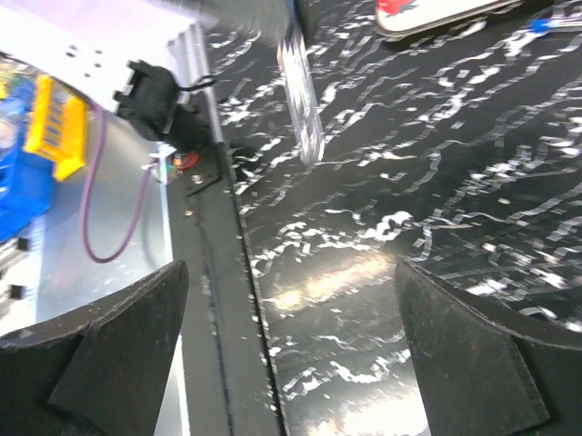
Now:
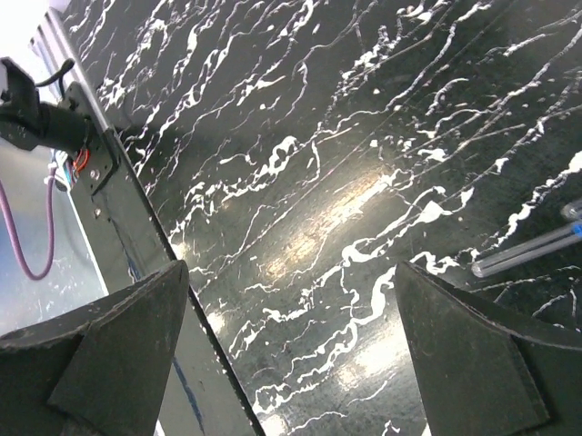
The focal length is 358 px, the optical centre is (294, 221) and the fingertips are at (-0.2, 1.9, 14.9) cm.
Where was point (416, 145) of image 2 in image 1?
[532, 263]
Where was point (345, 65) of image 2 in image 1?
[476, 167]
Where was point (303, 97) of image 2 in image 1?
[429, 181]
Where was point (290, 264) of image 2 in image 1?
[373, 330]
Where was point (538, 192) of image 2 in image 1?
out of view
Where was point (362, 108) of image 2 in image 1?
[485, 211]
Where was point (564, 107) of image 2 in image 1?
out of view
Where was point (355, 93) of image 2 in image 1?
[484, 196]
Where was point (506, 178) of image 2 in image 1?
out of view
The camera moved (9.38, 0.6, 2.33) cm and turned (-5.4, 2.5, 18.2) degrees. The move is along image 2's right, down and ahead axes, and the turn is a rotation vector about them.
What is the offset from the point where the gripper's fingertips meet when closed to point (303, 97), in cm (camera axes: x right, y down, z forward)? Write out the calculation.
Same point in image 1: (429, 181)
Lens distortion: small
Corrected for the turn = (429, 181) rotated by (5.4, -2.5, -18.2) degrees = (390, 109)
Disparity in x = 390 - 303 = 87 px
Pixels from centre = 390 - 294 = 96 px
Depth = (focal length * move right - pixels from centre * move ahead) / disparity = (358 * 9.38 - 96 * 2.33) / 87 = (3358.04 - 223.68) / 87 = 3134.36 / 87 = 36.0 cm
Right of the camera = (x - centre x) * depth / focal length = (303 - 294) * 36.0 / 358 = 0.9 cm
Down from the camera = (y - centre y) * depth / focal length = (97 - 221) * 36.0 / 358 = -12.5 cm
From the fingertips = (right, down, depth) - fingertips = (0.9, -12.5, 36.0) - (-0.2, 1.9, 14.9) = (1.1, -14.4, 21.1) cm
Is that point where the fingertips would close? no
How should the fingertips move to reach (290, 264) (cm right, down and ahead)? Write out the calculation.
Same point in image 1: (373, 330)
Lens distortion: small
Corrected for the turn = (373, 330) rotated by (5.4, -2.5, -18.2) degrees = (379, 267)
Disparity in x = 379 - 290 = 89 px
Pixels from centre = 379 - 294 = 85 px
Depth = (focal length * move right - pixels from centre * move ahead) / disparity = (358 * 9.38 - 85 * 2.33) / 89 = (3358.04 - 198.05) / 89 = 3159.99 / 89 = 35.5 cm
Right of the camera = (x - centre x) * depth / focal length = (290 - 294) * 35.5 / 358 = -0.4 cm
Down from the camera = (y - centre y) * depth / focal length = (264 - 221) * 35.5 / 358 = 4.3 cm
From the fingertips = (right, down, depth) - fingertips = (-0.4, 4.3, 35.5) - (-0.2, 1.9, 14.9) = (-0.2, 2.4, 20.6) cm
Is that point where the fingertips would close? no
